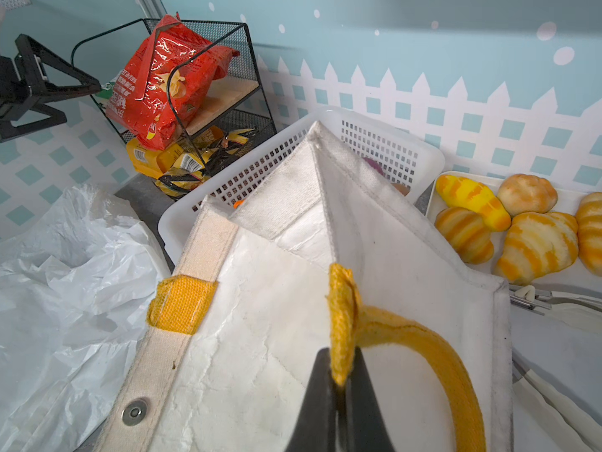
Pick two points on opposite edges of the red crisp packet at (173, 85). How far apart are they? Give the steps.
Actual size ~ 12.9 cm
Edge pixels: (134, 55), (199, 105)
Apparent size = sqrt((199 - 134)**2 + (105 - 55)**2) = 82 px
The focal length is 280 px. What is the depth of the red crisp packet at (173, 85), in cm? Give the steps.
Depth = focal length * actual size / apparent size = 280 * 12.9 / 82 = 44.0 cm
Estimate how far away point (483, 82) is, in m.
0.423
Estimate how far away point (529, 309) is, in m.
0.340
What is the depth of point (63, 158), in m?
0.598
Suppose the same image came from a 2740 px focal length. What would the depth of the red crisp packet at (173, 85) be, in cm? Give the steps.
Depth = focal length * actual size / apparent size = 2740 * 12.9 / 82 = 431.0 cm
